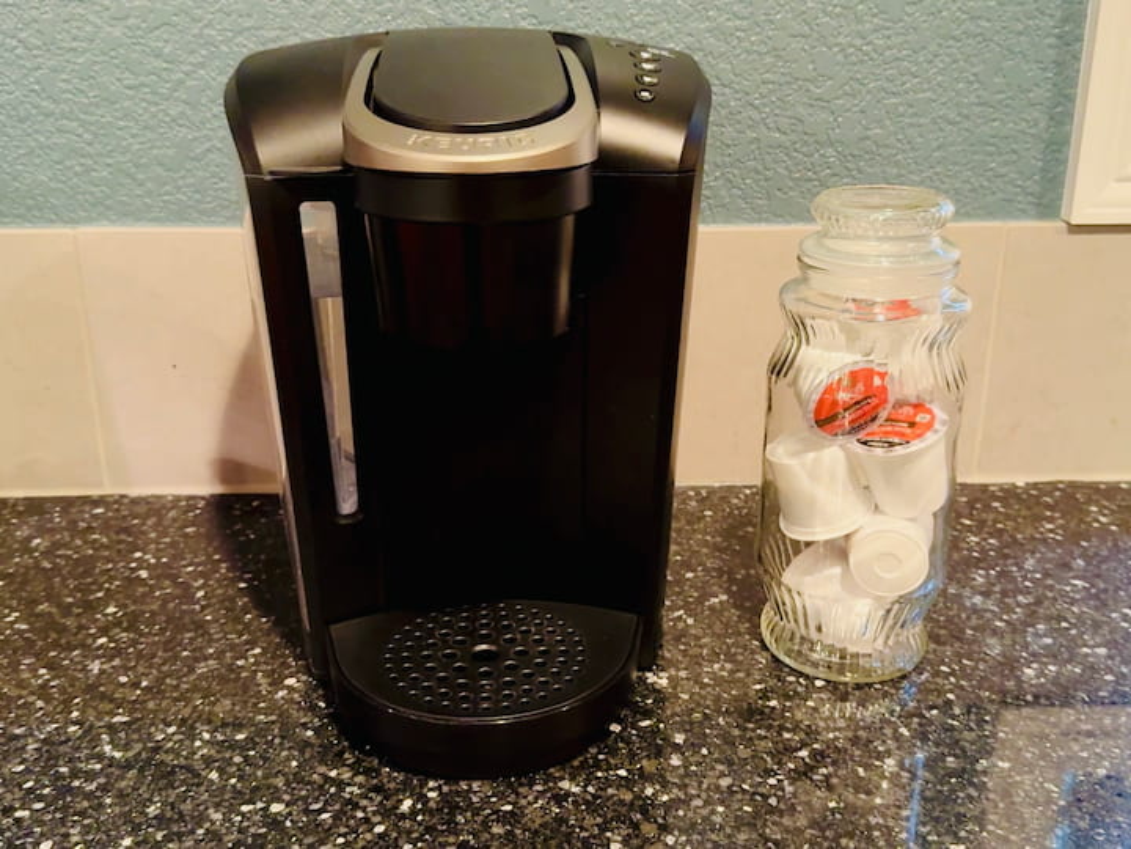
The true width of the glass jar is 8.9 cm.
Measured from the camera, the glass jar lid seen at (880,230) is 82.9 cm away.
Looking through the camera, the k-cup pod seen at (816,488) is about 83.8 cm away.
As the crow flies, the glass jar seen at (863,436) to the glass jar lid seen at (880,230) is 9.8 cm.
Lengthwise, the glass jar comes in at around 23.6 cm.
